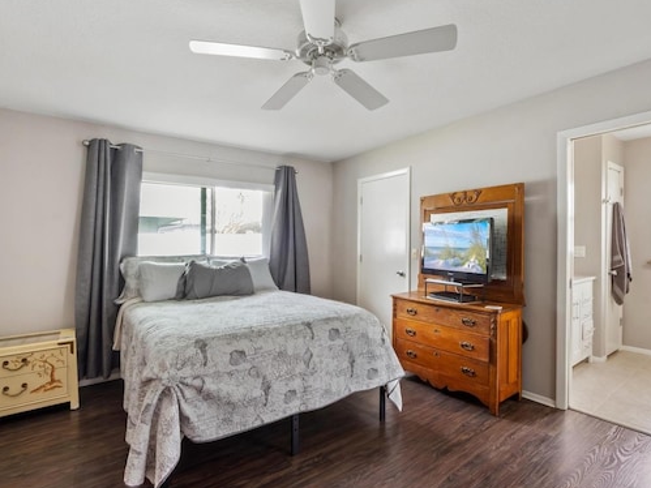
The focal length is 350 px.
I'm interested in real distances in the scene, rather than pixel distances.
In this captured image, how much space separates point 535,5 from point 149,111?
287cm

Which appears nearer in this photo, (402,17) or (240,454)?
(402,17)

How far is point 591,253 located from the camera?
379 cm

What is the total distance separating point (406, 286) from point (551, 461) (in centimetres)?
207

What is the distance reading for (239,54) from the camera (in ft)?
5.44

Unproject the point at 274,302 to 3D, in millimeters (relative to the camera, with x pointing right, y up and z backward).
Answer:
(-434, -492, -2974)

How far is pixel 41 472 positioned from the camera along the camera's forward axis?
1.96 m

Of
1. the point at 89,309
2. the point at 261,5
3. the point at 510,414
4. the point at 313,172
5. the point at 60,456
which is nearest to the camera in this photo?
the point at 261,5

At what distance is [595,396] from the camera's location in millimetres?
2911

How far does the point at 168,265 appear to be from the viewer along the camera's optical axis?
3278mm

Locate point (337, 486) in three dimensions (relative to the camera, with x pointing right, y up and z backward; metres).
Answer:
(0.06, -1.28, -1.86)

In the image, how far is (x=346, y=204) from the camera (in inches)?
188

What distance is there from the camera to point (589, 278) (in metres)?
3.64

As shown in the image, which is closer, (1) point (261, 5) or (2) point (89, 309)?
(1) point (261, 5)

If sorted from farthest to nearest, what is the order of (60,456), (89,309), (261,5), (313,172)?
(313,172) > (89,309) > (60,456) > (261,5)

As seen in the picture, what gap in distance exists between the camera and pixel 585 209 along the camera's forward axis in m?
3.79

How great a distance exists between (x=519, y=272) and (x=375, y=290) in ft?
5.99

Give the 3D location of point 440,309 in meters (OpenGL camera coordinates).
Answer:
(0.96, -0.55, -2.91)

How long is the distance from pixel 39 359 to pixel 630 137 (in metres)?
6.14

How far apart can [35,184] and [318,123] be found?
2584mm

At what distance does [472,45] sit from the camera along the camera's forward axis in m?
2.02

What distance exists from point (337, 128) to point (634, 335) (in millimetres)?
4119

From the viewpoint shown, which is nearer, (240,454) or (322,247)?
(240,454)
